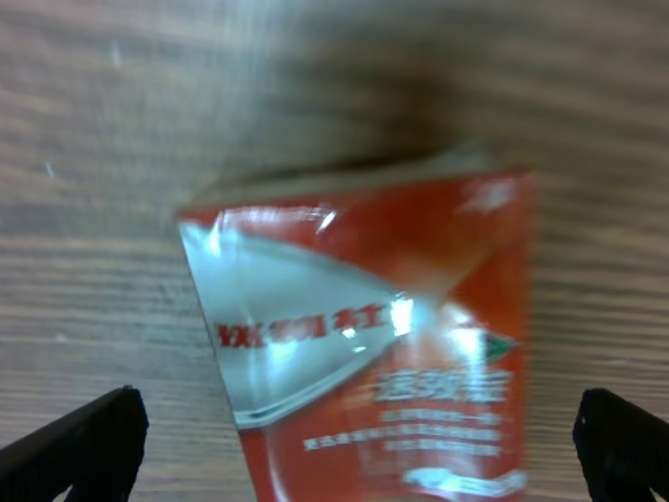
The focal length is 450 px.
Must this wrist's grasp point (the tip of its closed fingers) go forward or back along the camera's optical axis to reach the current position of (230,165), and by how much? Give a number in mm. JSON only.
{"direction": "forward", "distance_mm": 20}

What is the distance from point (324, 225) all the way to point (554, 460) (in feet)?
0.433

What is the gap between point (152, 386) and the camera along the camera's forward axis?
0.146 meters

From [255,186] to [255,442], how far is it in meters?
0.063

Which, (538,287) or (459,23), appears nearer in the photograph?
(459,23)

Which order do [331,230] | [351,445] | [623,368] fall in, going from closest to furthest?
[331,230]
[351,445]
[623,368]

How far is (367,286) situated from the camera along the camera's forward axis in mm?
92

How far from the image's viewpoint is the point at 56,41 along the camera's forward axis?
104 millimetres

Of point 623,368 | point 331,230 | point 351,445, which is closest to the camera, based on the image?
point 331,230

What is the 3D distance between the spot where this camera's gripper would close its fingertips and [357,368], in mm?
10

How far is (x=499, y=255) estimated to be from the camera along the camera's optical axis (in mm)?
88

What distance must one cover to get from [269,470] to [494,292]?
71 millimetres

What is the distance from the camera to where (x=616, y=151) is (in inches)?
4.32

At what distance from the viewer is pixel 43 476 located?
6.9 cm

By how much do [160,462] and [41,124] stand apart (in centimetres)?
11.6

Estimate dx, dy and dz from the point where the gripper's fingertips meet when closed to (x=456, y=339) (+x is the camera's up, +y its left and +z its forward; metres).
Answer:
(0.016, -0.022, 0.001)

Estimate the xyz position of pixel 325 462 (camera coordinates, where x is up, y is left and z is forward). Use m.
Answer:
(-0.053, 0.002, 0.113)

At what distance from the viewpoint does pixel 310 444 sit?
4.33 inches

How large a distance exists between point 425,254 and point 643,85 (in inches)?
2.74

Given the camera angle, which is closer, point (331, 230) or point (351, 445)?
point (331, 230)

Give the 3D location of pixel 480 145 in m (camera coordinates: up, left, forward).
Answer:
(0.026, -0.036, 0.111)

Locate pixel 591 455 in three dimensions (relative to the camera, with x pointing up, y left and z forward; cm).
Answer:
(-4.0, -5.1, 8.6)

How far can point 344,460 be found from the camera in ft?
0.371

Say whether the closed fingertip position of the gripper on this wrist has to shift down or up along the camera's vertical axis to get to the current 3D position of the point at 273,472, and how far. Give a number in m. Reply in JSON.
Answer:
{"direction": "down", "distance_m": 0.021}

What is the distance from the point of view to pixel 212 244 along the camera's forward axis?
0.290 ft

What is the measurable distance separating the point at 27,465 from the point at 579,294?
13.1 centimetres
